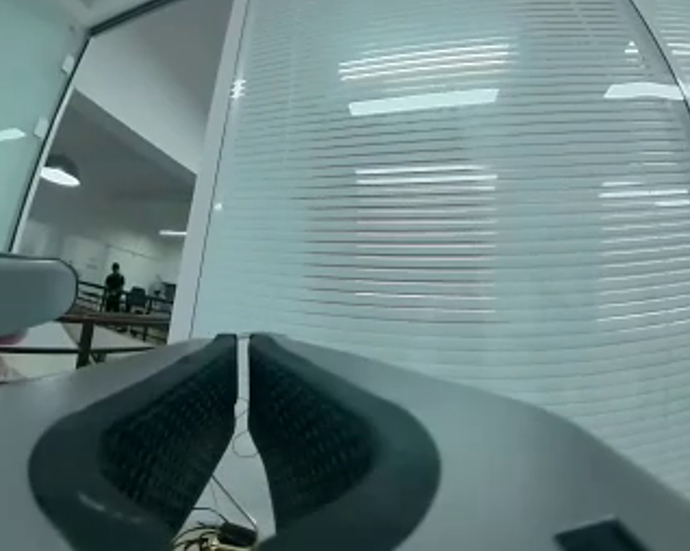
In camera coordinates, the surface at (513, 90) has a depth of 0.616 m.
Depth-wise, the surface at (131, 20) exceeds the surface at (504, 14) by 0.282 m.
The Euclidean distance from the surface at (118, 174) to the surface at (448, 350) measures 3.694 m.
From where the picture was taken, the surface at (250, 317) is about 0.646 m away.
